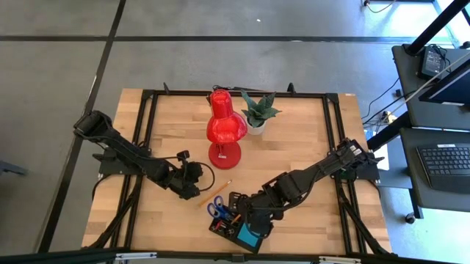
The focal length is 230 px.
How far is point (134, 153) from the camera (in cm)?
71.6
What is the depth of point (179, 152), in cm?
91.6
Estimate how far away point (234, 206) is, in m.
0.67
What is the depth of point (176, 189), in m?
0.77
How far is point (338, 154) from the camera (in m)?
0.62
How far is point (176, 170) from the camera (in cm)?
79.1
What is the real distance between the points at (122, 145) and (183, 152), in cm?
25.4
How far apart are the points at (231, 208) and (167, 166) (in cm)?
25.8
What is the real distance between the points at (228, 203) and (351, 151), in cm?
37.0
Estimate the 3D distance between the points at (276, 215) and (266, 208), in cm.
15.6
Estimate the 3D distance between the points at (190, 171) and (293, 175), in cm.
41.3
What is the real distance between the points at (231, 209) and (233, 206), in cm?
0.9
